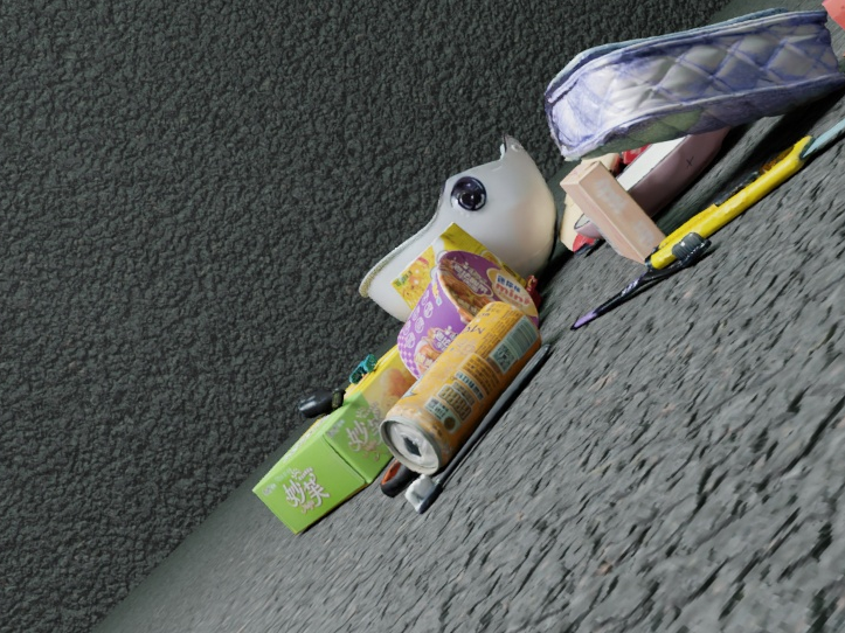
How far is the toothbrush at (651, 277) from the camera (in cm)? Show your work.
Opposite edges: (574, 329), (698, 233)
Actual span parallel to the image plane ≈ 11.0 cm
Apparent span = √((698 - 574)² + (329 - 233)²) = 157 px
Focal length ≈ 1070 px
Distance = focal length · actual span / apparent span = 1070 · 11.0 / 157 = 75.0 cm
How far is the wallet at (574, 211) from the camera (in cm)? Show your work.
Opposite edges: (602, 155), (572, 252)
Actual span parallel to the image plane ≈ 11.3 cm
Apparent span = √((602 - 572)² + (252 - 155)²) = 102 px
Distance = focal length · actual span / apparent span = 1070 · 11.3 / 102 = 118.5 cm
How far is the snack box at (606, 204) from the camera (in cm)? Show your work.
Opposite edges: (572, 169), (652, 253)
Actual span parallel to the image plane ≈ 9.3 cm
Apparent span = √((652 - 572)² + (253 - 169)²) = 116 px
Distance = focal length · actual span / apparent span = 1070 · 9.3 / 116 = 85.8 cm
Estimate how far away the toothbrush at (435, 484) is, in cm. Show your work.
Opposite edges: (551, 350), (406, 501)
Actual span parallel to the image plane ≈ 15.1 cm
Apparent span = √((551 - 406)² + (501 - 350)²) = 209 px
Distance = focal length · actual span / apparent span = 1070 · 15.1 / 209 = 77.3 cm
